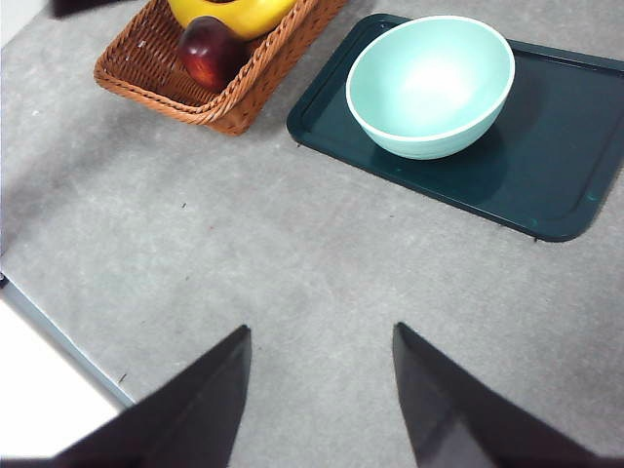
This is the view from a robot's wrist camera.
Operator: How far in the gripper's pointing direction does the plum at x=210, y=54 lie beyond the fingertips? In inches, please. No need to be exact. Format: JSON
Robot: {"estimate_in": 13}
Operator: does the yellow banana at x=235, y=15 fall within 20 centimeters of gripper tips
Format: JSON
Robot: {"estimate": false}
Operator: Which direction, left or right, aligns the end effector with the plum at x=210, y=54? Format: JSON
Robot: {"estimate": "left"}
